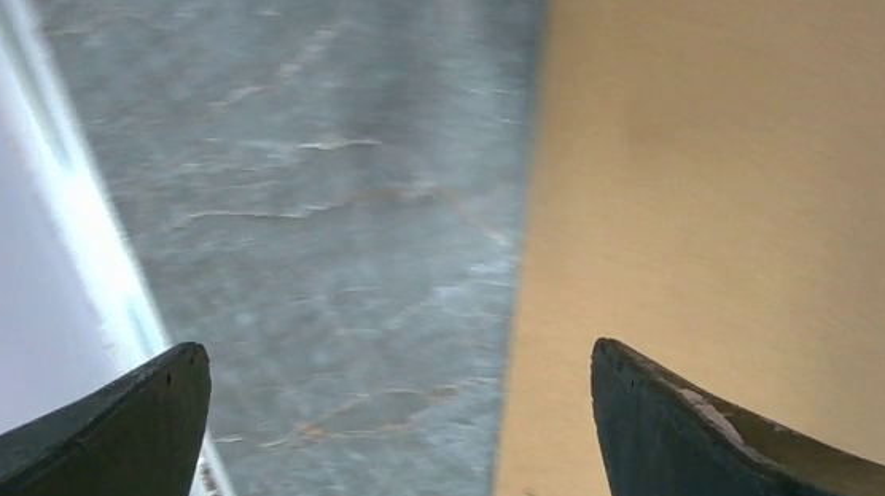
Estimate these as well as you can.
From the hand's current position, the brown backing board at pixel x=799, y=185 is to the right.
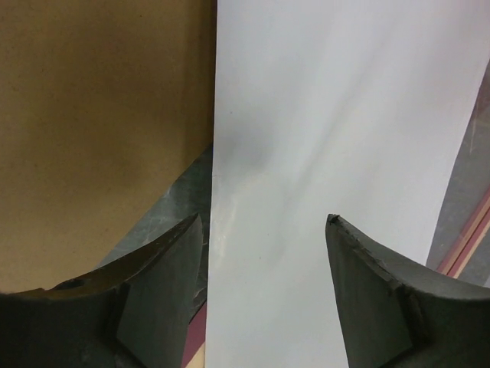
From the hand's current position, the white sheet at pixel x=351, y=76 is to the right.
